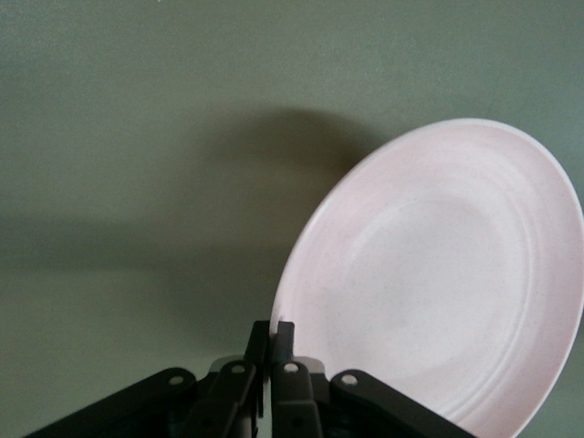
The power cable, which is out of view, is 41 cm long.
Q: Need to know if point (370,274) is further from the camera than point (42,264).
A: no
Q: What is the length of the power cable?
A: 41 cm
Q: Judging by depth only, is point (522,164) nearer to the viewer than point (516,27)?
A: yes
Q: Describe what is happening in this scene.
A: A black two-fingered gripper is at the edge of a round, pale pink dish, which appears tilted above a plain grey-green surface. Soft shadows fall across the surface to the left of the dish. No other objects are in view.
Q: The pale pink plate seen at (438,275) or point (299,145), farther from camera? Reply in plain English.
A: Of the pale pink plate seen at (438,275) and point (299,145), the more remote from the camera is point (299,145).
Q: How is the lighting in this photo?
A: The lighting is dim and soft, with blurry shadows on the surface.
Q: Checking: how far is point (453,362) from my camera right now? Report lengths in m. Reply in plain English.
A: Seen from the camera, point (453,362) lies at a depth of 0.218 m.
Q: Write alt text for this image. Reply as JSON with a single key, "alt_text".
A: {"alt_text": "A black robotic gripper at the rim of a pale pink round dish over a plain grey-green surface"}
